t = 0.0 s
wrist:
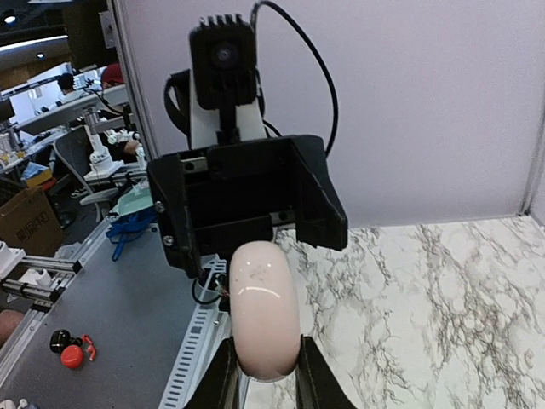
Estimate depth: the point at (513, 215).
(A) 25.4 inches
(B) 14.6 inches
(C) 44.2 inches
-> A
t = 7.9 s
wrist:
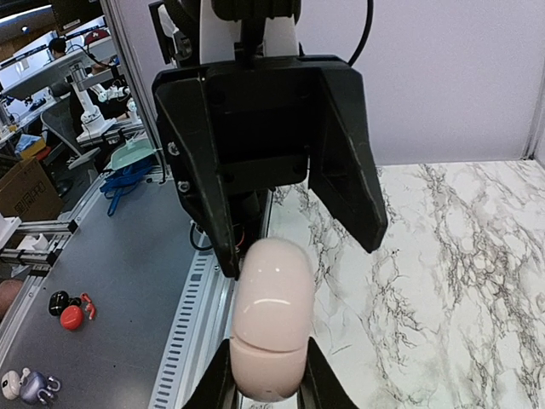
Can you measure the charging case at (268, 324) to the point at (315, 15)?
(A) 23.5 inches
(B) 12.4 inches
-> A
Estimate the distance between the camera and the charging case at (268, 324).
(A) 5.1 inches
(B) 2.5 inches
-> B
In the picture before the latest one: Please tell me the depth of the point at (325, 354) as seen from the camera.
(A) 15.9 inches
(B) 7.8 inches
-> A
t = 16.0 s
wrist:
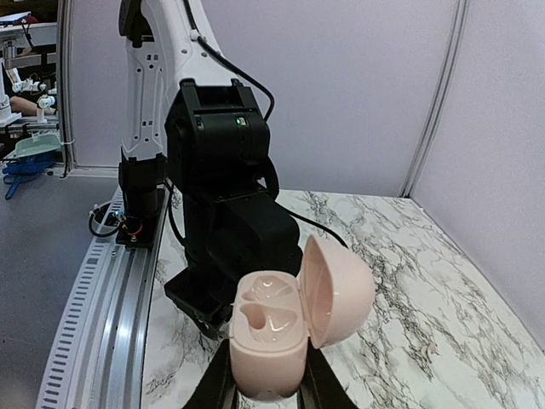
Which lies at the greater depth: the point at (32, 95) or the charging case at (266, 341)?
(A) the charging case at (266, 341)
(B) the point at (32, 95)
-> B
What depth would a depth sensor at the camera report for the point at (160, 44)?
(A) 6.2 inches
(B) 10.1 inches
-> B
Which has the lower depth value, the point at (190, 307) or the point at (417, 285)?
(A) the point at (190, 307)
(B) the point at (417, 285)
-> A
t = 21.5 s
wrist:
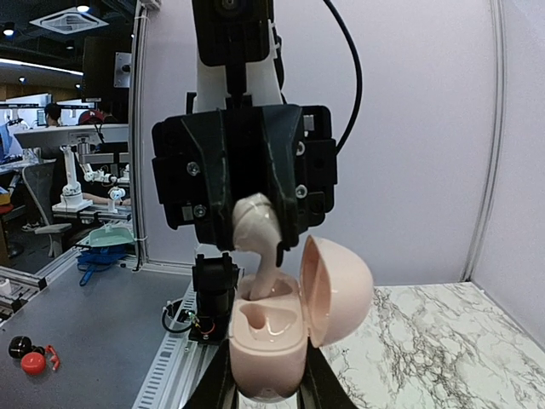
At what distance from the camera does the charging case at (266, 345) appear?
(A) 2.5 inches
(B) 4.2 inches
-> A
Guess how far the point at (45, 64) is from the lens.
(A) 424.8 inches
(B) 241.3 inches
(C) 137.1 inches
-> C
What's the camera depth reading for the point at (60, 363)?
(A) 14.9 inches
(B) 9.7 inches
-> A
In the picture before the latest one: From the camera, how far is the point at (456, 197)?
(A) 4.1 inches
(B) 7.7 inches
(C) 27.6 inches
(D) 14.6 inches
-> C
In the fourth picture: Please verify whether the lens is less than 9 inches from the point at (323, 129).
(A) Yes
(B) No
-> A
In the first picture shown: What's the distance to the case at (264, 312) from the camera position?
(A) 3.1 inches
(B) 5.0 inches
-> A
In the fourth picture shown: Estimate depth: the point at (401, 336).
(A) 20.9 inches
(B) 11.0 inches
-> A
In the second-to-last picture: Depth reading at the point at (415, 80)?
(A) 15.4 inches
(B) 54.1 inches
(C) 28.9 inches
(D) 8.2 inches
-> C
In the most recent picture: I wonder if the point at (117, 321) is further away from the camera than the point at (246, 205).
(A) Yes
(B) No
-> A
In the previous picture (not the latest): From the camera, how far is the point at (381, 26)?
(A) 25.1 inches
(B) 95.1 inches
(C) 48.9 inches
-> A
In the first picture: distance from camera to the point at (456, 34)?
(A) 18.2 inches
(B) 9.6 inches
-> A
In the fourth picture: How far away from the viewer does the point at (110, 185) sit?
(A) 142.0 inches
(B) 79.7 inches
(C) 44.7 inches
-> C
